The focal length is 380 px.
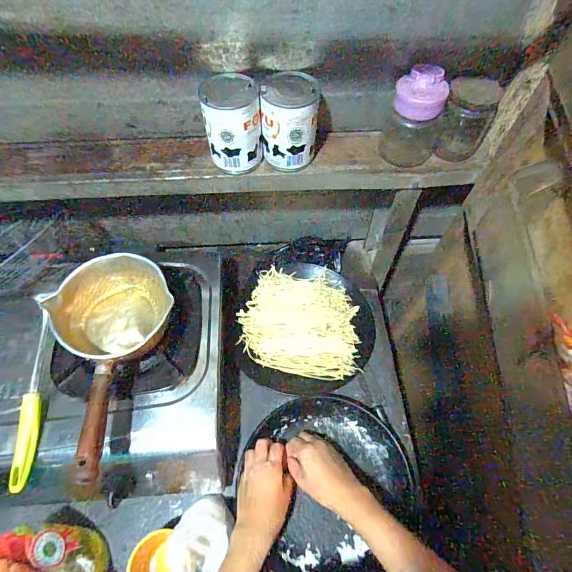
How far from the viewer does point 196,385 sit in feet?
1.820

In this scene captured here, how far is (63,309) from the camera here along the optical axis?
536mm

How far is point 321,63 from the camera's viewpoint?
47.7cm

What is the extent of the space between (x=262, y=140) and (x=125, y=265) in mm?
290

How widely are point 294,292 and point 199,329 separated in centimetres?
20.8

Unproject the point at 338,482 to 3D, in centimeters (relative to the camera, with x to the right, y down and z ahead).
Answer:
(7.0, 26.1, 49.9)

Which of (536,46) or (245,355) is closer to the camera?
(536,46)

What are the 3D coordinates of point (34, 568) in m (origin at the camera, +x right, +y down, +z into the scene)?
(-0.299, 0.337, 0.448)

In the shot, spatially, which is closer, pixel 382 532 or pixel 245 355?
pixel 382 532

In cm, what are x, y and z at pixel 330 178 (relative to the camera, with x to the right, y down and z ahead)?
(7.1, -17.0, 59.6)

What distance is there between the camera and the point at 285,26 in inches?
17.40

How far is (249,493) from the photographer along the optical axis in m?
0.496

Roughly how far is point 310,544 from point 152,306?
0.416 meters

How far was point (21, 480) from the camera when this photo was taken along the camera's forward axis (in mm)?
475

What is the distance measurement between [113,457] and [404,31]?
65.9cm

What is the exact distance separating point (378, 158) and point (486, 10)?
0.675ft

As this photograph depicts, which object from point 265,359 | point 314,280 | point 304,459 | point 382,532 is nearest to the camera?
point 382,532

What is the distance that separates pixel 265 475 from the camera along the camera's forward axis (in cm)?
51.5

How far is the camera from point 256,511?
476mm

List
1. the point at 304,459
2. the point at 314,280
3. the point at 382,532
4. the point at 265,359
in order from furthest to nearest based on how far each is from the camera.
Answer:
the point at 314,280
the point at 265,359
the point at 304,459
the point at 382,532

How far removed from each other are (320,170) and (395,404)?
414 mm

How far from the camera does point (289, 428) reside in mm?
614

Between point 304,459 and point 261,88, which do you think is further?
point 304,459
